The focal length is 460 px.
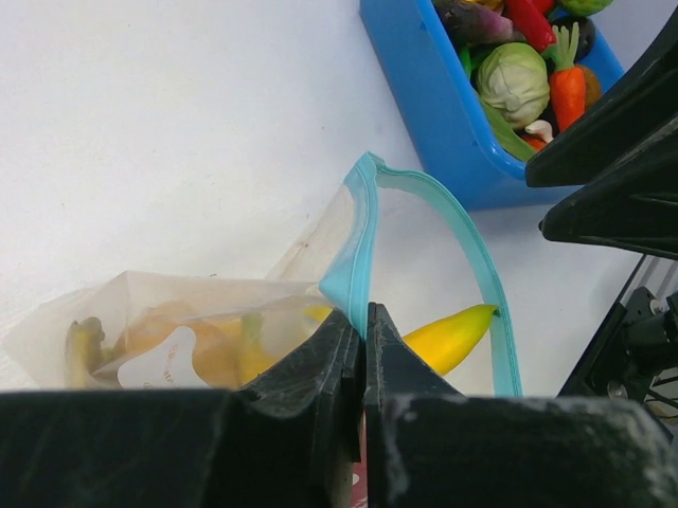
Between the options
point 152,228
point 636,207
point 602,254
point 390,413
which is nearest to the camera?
point 390,413

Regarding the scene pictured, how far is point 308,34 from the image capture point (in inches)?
22.19

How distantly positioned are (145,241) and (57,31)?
0.735ft

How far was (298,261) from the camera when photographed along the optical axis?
0.41 m

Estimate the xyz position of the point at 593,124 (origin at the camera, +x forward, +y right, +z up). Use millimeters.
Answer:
(207, 121, 62)

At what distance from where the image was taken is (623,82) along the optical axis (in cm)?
20.2

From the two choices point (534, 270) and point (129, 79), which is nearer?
point (129, 79)

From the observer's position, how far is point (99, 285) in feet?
1.17

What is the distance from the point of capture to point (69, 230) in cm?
36.7

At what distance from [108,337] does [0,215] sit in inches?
4.81

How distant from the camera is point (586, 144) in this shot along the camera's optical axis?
21.2 cm

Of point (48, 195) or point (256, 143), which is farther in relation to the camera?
point (256, 143)

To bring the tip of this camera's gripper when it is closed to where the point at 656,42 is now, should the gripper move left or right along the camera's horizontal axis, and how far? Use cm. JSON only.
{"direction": "right", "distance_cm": 13.4}

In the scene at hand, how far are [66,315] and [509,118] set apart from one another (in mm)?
477

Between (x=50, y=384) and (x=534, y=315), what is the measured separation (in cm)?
44.6

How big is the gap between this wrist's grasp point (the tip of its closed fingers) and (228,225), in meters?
0.29

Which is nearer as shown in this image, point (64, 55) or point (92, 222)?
point (92, 222)

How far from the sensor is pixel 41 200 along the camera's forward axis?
1.211 ft

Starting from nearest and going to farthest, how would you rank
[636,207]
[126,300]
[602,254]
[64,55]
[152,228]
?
[636,207], [126,300], [152,228], [64,55], [602,254]

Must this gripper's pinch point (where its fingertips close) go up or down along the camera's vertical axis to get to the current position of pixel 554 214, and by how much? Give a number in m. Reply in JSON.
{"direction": "up", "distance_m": 0.035}

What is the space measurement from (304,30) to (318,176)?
0.21m

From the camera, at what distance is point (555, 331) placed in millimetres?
497

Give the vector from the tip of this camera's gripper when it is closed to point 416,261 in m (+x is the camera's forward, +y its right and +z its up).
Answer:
(0.321, 0.072, 0.010)

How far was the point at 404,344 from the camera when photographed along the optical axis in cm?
10.6

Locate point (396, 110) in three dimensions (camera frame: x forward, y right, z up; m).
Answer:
(0.560, 0.072, 0.176)

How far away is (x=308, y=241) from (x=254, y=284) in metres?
0.07

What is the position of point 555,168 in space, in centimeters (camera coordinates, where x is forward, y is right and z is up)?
(22.3, 10.9, 4.3)
